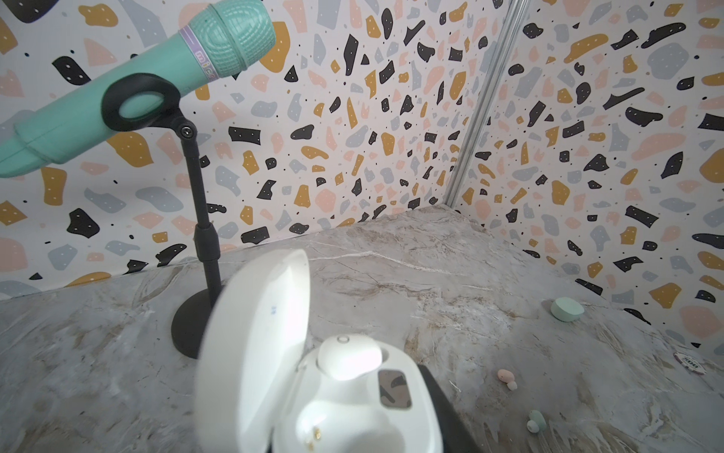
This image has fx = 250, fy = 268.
Question: Kindly provide the distance between the mint toy microphone at (170, 64) and the bench at (431, 275). Use a full sentence.
Answer: The straight-line distance between the mint toy microphone at (170, 64) and the bench at (431, 275) is 0.500 m.

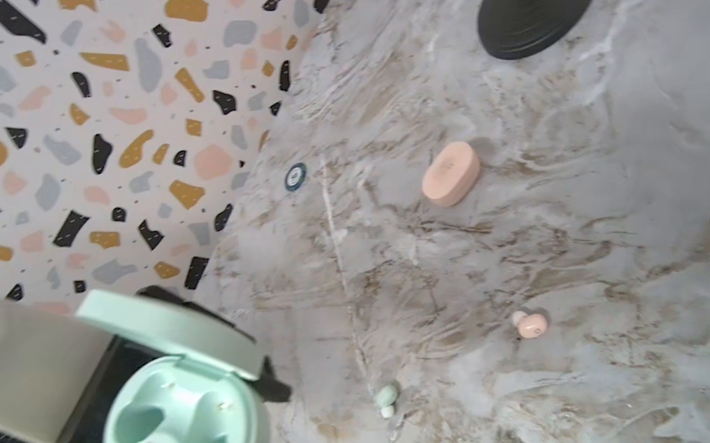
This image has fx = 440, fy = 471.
Question: Kindly provide the distance between the spot at pixel (519, 416) and the spot at pixel (538, 316). Use a full sentence.
Answer: The straight-line distance between the spot at pixel (519, 416) and the spot at pixel (538, 316) is 0.073 m.

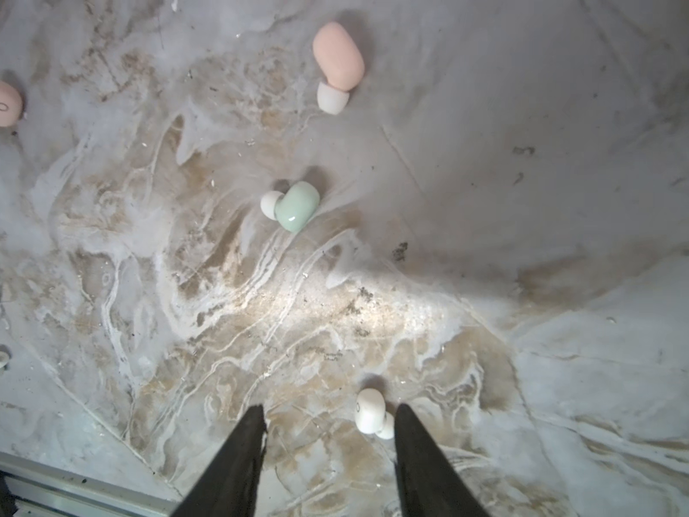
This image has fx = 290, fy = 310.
Question: Kindly provide the distance between the spot at pixel (318, 294) and the white earbud at (371, 410). Use a full sentence.
Answer: The straight-line distance between the spot at pixel (318, 294) and the white earbud at (371, 410) is 0.061 m.

